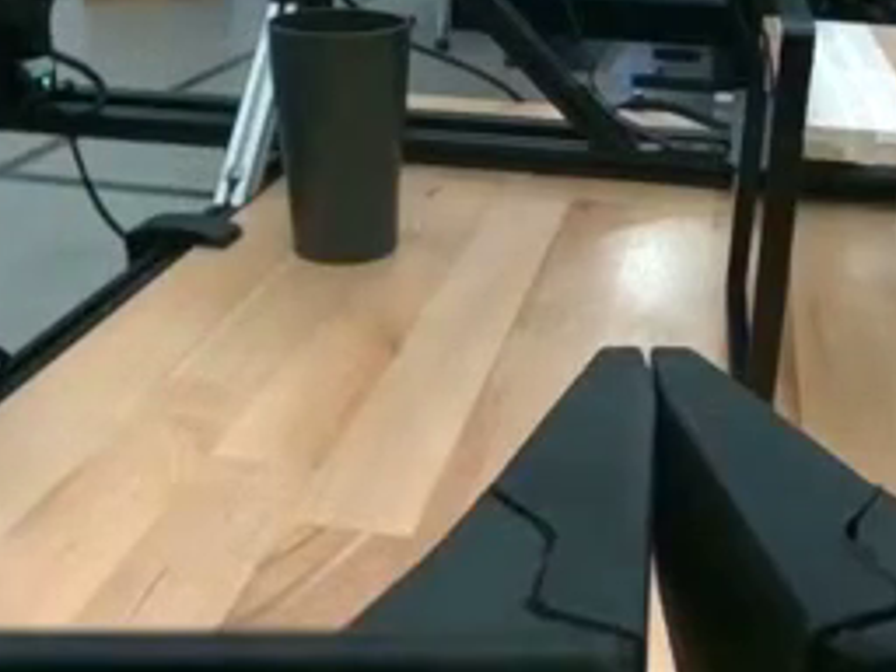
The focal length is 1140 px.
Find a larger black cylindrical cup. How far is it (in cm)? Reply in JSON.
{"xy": [337, 47], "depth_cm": 58.2}
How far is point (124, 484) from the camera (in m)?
0.423
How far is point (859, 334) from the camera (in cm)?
56.9
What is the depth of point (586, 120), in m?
0.780
